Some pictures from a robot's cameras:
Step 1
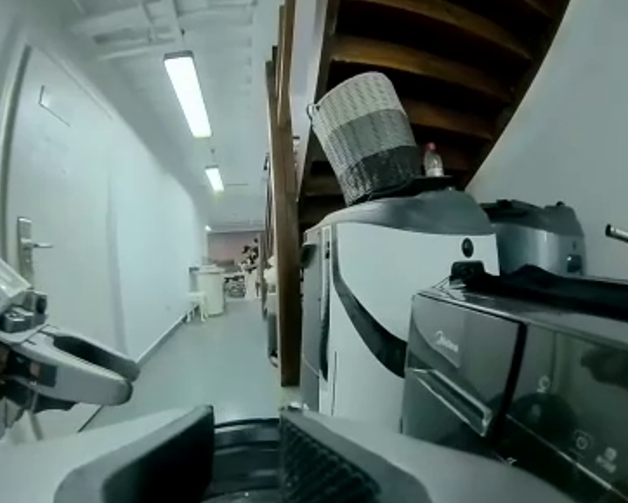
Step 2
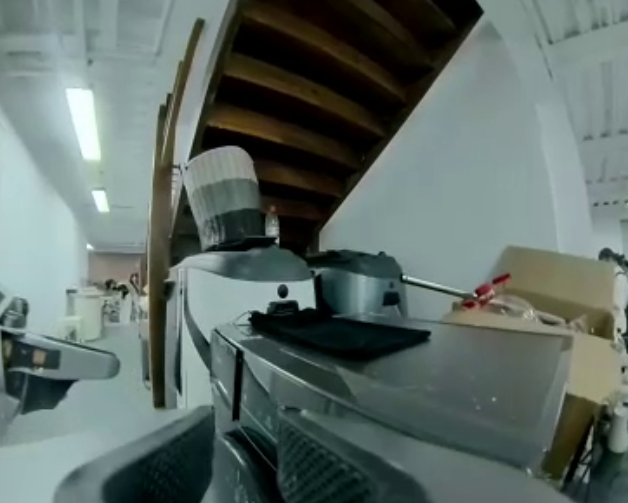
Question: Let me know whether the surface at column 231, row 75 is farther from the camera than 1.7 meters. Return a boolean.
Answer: False

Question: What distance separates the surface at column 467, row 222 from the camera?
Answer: Roughly 1.53 meters.

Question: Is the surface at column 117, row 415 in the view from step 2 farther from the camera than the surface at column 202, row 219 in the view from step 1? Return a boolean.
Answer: False

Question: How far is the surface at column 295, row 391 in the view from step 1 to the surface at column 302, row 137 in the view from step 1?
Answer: Roughly 1.64 meters.

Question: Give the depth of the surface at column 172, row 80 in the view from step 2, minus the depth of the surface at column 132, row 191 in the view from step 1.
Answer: -0.38 meters.

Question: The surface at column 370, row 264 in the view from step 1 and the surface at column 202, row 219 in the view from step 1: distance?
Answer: Roughly 3.51 meters.

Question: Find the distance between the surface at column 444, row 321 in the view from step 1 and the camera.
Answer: Roughly 0.33 meters.

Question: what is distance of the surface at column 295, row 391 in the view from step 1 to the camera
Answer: Roughly 1.69 meters.

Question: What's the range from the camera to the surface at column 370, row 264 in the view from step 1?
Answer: Roughly 0.76 meters.

